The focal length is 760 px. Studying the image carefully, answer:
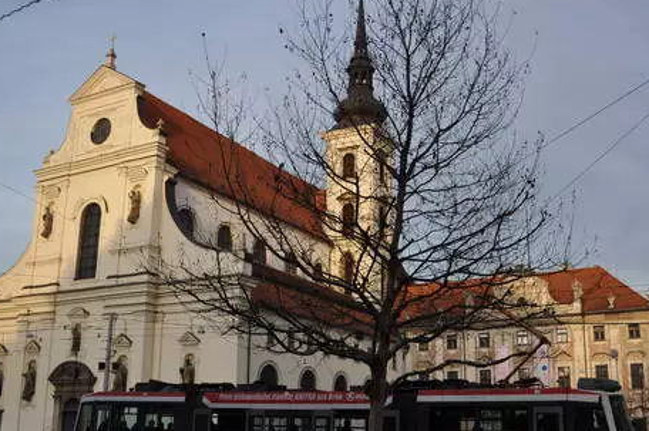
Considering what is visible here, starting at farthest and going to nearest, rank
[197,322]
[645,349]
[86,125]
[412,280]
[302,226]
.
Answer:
1. [645,349]
2. [86,125]
3. [197,322]
4. [302,226]
5. [412,280]

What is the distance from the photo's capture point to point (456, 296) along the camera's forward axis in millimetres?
13951

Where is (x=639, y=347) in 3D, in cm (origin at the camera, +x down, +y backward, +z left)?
(1018, -5730, -2427)

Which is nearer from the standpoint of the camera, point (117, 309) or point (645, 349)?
point (117, 309)

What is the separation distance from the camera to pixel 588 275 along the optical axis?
2452 inches

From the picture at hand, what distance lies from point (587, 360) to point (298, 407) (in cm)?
4336

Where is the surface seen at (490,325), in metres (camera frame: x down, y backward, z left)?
(2.03, -13.89, -3.07)

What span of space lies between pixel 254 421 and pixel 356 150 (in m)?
11.5

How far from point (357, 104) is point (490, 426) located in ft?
30.7

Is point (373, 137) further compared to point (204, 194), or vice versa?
point (204, 194)

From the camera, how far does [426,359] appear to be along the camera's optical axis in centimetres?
6150

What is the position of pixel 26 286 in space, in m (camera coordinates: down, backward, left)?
(4.18, -44.71, 17.47)

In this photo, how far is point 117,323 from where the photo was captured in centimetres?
3987

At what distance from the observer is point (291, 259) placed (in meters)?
11.7

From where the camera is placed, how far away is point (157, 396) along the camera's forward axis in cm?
2341

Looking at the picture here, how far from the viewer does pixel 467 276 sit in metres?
11.9

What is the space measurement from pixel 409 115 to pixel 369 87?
0.85 metres

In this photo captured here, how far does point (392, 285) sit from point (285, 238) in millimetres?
1871

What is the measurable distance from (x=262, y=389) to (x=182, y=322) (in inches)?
677

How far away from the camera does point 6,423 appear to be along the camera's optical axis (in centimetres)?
4302

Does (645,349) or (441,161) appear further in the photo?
(645,349)

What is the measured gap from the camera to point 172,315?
129ft

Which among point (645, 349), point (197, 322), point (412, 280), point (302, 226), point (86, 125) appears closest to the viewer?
point (412, 280)
